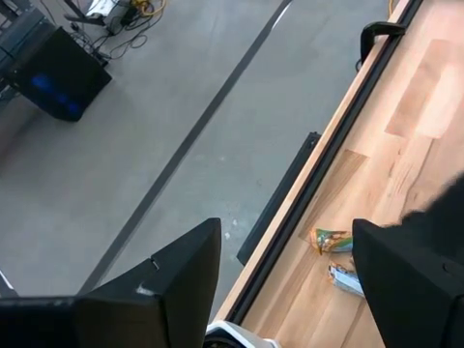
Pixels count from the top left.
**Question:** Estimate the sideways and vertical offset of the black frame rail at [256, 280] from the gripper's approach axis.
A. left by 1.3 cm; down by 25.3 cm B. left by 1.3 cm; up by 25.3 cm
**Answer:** A. left by 1.3 cm; down by 25.3 cm

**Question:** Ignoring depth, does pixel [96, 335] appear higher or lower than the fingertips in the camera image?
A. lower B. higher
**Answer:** A. lower

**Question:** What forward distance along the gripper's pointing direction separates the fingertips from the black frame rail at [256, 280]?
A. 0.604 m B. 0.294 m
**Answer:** B. 0.294 m

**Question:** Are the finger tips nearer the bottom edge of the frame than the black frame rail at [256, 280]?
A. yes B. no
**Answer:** B. no

